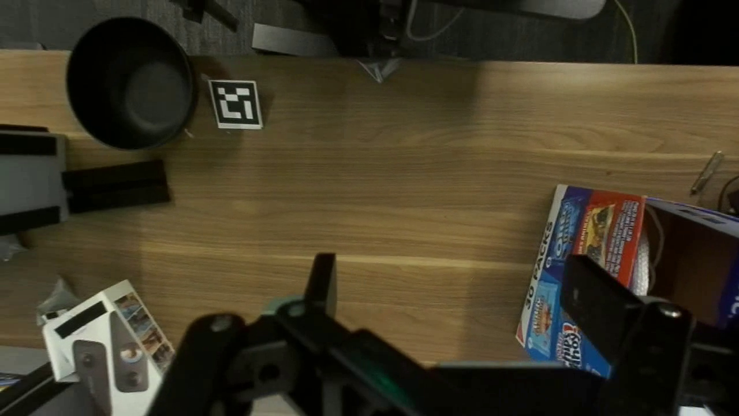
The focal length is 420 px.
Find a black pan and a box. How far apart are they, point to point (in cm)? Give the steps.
Black pan: at (131, 90), depth ~ 61.6 cm
Box: at (111, 351), depth ~ 63.2 cm
Difference across the image ~ 38.7 cm
Depth difference = 63.2 - 61.6 = 1.6 cm
Distance = sqrt(difference across the image**2 + depth difference**2) = sqrt(38.7**2 + 1.6**2) = 38.7 cm
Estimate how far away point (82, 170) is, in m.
0.65
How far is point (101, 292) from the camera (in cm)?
62.1
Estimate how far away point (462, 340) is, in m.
0.65
